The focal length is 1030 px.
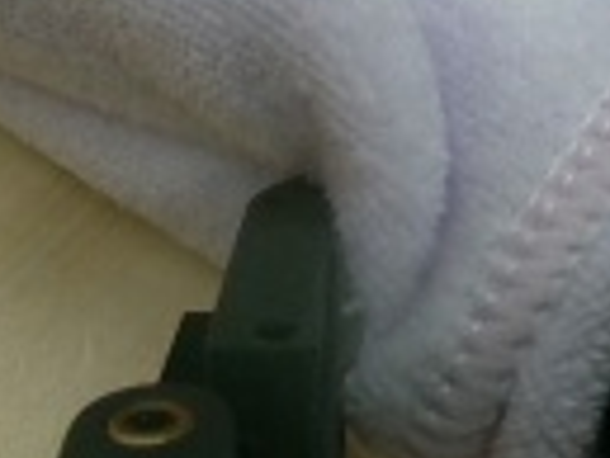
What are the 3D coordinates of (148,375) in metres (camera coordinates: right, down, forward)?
(-0.017, 0.016, 0.116)

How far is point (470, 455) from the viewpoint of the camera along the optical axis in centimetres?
9.0

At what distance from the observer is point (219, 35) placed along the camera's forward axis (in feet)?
0.292

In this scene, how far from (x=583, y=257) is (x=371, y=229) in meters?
0.018

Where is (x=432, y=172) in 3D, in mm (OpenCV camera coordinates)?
(11, -5, 88)

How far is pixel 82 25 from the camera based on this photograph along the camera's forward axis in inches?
3.62

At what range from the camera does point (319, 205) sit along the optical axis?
0.093m

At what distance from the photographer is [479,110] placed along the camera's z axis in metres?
0.088

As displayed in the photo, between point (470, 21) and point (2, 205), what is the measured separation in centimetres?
5.9

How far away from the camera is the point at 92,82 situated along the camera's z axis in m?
0.097

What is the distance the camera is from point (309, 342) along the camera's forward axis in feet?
0.239

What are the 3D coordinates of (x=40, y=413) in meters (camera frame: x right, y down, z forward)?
(-0.028, 0.020, 0.112)

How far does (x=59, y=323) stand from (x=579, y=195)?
0.061 m

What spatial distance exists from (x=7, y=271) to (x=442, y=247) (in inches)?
2.09

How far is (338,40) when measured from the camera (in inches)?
3.44

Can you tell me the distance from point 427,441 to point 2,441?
4.7 cm

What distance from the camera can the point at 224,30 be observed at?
89 mm
